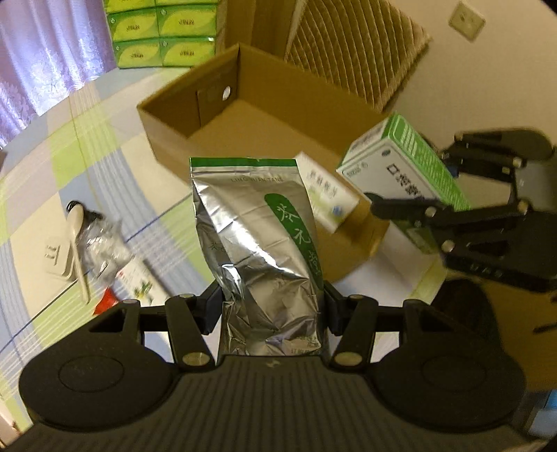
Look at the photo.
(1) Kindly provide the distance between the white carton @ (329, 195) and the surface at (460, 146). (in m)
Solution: 0.249 m
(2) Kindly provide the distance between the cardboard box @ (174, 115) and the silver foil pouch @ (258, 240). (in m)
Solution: 0.320 m
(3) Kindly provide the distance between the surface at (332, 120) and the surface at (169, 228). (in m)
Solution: 0.305 m
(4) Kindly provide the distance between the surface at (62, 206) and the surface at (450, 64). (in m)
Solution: 0.980 m
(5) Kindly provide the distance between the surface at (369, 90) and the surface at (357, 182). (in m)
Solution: 0.692 m
